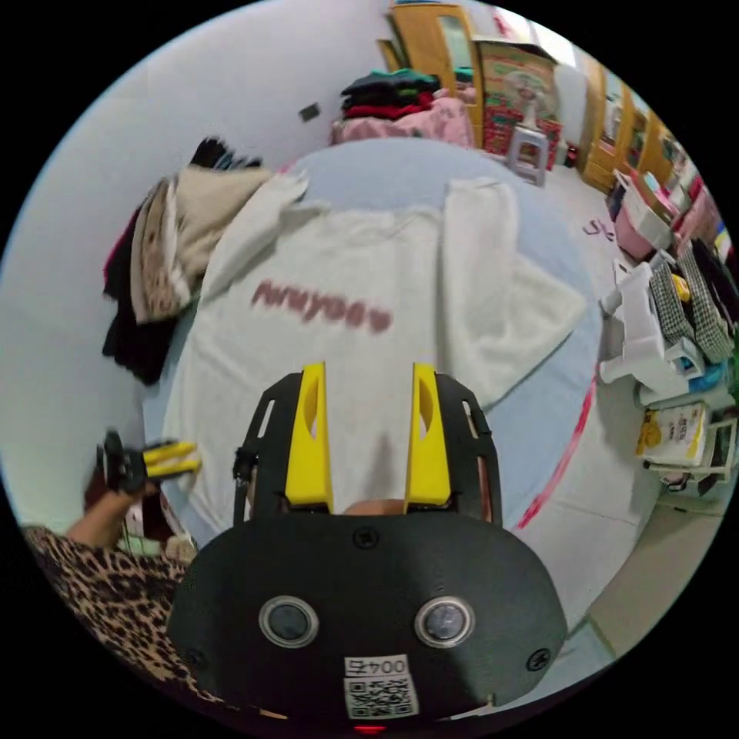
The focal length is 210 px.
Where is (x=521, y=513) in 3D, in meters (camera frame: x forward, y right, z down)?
(0.256, 0.255, 0.231)

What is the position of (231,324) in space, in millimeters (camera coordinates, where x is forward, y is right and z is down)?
(539, -399, -147)

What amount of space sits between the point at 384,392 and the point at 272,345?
294mm

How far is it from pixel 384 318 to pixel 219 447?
0.523 metres

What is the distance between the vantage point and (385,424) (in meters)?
0.362

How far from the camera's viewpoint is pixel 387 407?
368 mm

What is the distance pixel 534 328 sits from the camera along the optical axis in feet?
1.012

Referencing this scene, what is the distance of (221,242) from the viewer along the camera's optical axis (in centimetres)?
54.9

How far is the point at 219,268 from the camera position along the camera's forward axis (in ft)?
1.740

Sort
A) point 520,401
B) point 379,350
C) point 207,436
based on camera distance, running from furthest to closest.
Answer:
point 207,436, point 379,350, point 520,401

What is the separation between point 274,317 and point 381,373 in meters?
0.313

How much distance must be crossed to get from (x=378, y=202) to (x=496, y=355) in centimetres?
53.3

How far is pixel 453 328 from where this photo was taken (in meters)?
0.358

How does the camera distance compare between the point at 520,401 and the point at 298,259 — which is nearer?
the point at 520,401

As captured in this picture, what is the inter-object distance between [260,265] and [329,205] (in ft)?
0.925

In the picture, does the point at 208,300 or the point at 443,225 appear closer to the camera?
the point at 443,225

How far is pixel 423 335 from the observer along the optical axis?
376 mm

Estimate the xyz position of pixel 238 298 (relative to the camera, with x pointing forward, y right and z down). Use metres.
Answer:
(0.556, -0.395, -0.233)

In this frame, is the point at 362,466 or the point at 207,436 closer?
the point at 362,466

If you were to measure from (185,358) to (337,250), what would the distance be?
0.607 metres

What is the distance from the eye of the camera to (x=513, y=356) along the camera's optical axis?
0.311 metres

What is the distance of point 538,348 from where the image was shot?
299 mm

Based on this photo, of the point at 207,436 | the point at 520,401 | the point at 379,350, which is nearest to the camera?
the point at 520,401
